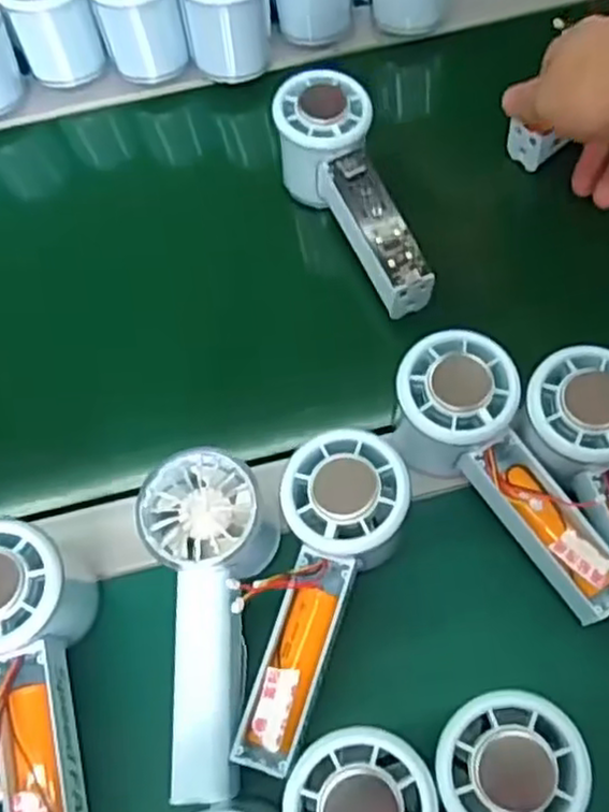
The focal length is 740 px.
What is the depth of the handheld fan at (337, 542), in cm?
33.4
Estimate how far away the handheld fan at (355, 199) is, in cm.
44.7
